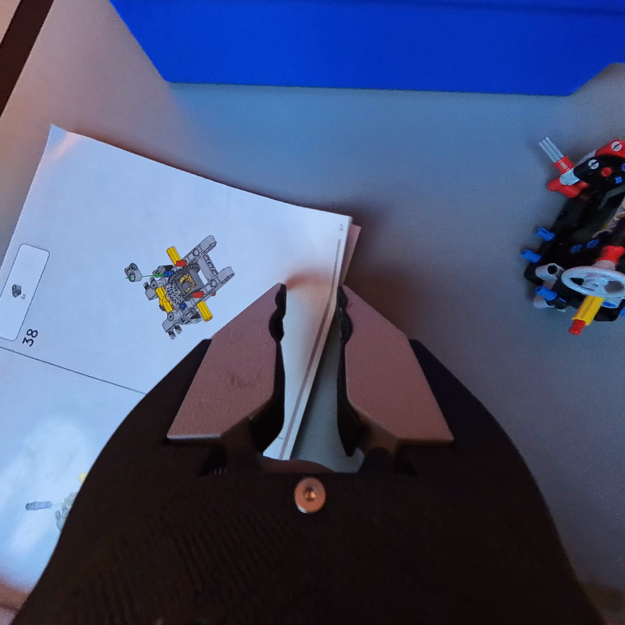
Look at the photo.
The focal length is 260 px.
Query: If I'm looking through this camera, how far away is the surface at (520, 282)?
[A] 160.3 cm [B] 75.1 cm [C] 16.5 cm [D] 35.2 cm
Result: C
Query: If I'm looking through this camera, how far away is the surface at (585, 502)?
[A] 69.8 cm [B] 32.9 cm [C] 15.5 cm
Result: C
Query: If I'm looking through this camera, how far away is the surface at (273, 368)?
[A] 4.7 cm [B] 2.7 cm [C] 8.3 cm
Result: C
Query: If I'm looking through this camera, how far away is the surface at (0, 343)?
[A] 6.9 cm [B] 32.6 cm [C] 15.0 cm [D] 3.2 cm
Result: C
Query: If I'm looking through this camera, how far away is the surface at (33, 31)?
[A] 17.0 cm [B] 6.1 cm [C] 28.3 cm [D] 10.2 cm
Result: A
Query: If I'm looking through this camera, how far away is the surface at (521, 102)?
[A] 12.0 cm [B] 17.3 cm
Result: B
